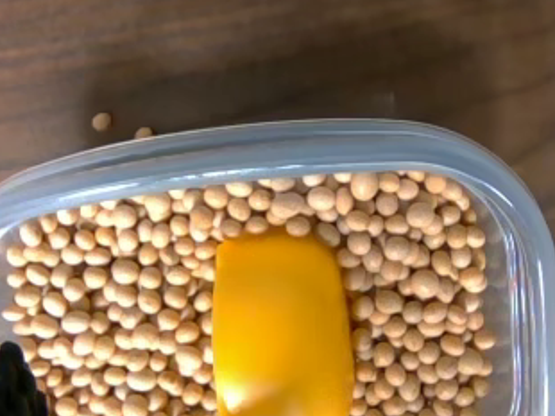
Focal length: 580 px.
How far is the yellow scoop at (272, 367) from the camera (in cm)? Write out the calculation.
Real size ~ 3.7 cm
Edge pixels: (215, 368), (351, 366)
Size in the image = sqrt((351 - 215)**2 + (368 - 366)**2) = 136 px
Distance from the camera = focal length * real size / size in the image = 580 * 3.7 / 136 = 15.8 cm
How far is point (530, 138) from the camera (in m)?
0.210
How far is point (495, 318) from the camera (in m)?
0.169
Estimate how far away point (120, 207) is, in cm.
15.8
